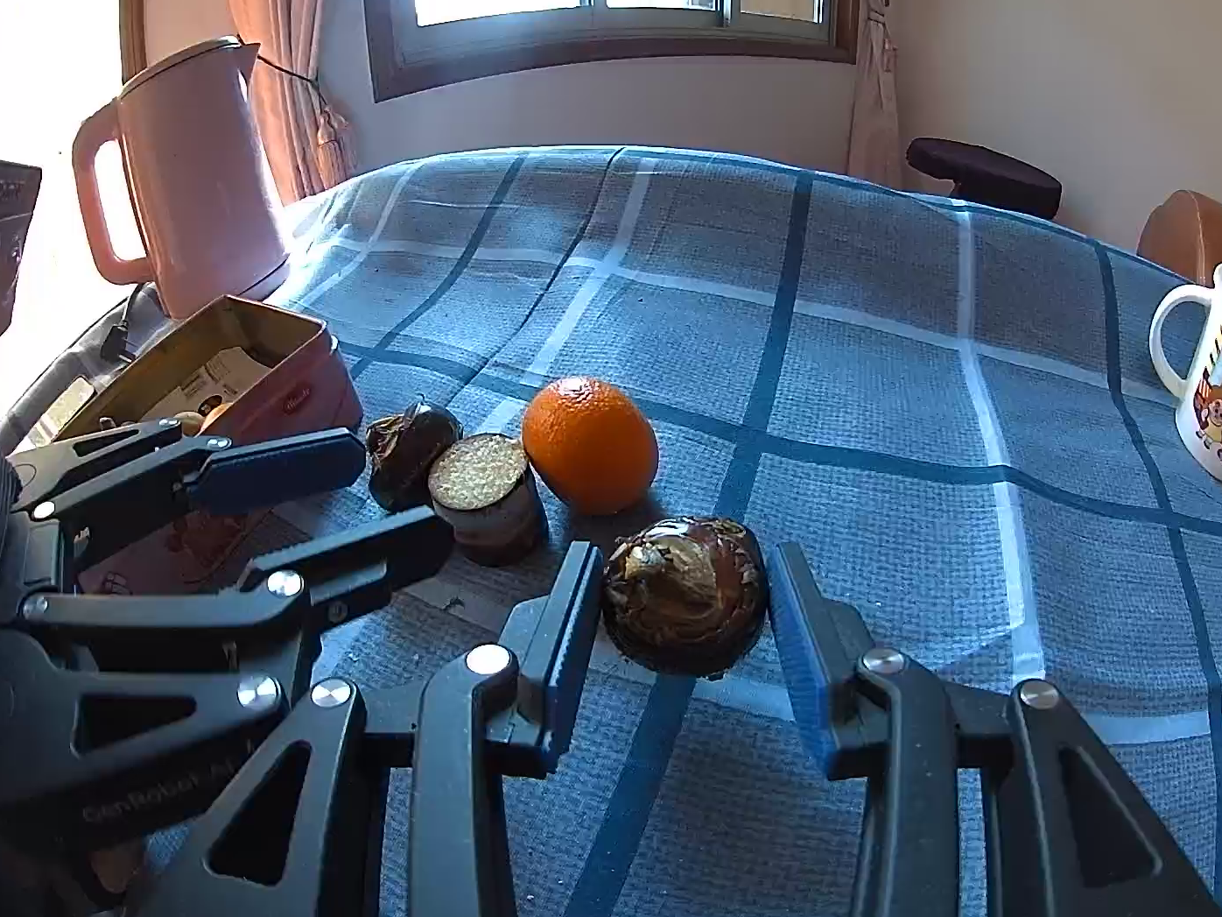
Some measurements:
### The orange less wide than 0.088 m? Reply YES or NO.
YES

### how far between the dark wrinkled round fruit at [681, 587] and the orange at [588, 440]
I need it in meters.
0.067 m

